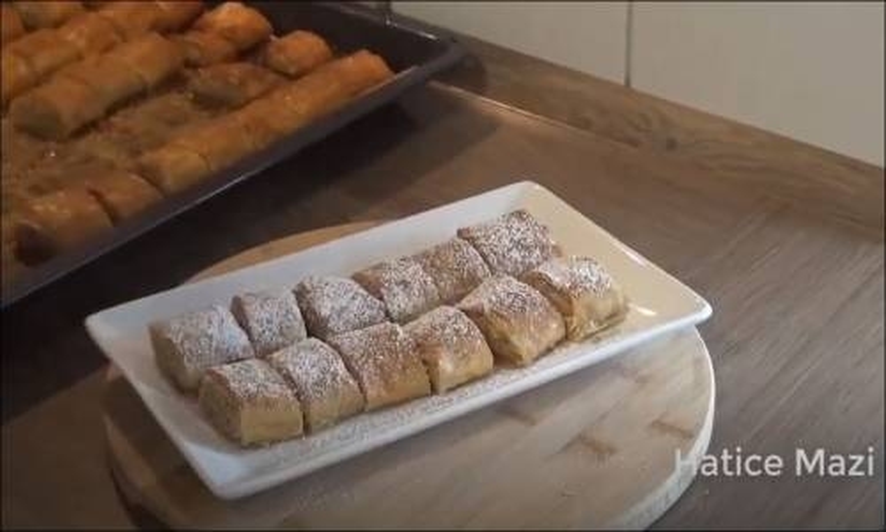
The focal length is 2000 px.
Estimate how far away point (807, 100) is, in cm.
139.9
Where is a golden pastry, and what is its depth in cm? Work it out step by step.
Location: (514, 318)
Opposite edges: (472, 291), (555, 344)
Size in the image = √((555 - 472)² + (344 - 291)²) = 98 px
True size ≈ 6.0 cm
Distance = focal length · true size / size in the image = 2000 · 6.0 / 98 = 122.4 cm
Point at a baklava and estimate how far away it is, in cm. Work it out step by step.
Location: (580, 293)
Opposite edges: (537, 266), (619, 320)
Size in the image = √((619 - 537)² + (320 - 266)²) = 98 px
True size ≈ 6.0 cm
Distance = focal length · true size / size in the image = 2000 · 6.0 / 98 = 122.4 cm
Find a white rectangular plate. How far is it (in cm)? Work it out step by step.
Location: (406, 417)
Opposite edges: (140, 396), (667, 273)
Size in the image = √((667 - 140)² + (396 - 273)²) = 541 px
True size ≈ 33.2 cm
Distance = focal length · true size / size in the image = 2000 · 33.2 / 541 = 122.7 cm
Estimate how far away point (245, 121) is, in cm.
150.0
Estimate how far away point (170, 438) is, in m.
1.159
